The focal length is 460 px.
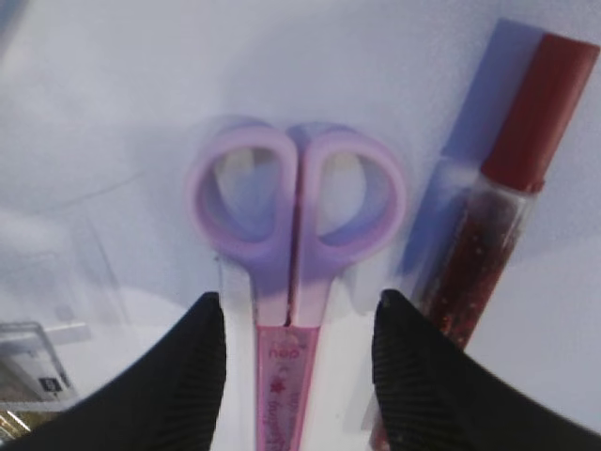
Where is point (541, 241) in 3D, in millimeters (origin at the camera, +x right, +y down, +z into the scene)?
(64, 9, 124)

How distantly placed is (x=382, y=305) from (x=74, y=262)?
0.080 m

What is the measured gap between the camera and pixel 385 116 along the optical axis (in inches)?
4.19

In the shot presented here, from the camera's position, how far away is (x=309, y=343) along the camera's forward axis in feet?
0.425

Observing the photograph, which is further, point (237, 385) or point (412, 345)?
point (237, 385)

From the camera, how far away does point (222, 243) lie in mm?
116

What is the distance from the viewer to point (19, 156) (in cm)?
10.7

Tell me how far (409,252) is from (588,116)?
2.07 inches

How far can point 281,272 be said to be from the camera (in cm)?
11.8

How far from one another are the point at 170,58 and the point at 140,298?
65 mm

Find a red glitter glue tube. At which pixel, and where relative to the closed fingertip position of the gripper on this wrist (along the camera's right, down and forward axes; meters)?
(512, 198), offset (0.049, -0.027, -0.016)

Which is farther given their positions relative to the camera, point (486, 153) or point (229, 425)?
point (229, 425)

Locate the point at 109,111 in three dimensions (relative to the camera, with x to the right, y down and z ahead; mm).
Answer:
(-43, -21, 104)

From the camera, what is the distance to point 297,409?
0.141m

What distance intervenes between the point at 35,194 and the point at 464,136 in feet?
0.340

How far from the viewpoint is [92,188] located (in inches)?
4.40

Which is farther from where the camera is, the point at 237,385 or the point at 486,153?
the point at 237,385

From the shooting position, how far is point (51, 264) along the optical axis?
0.121 m
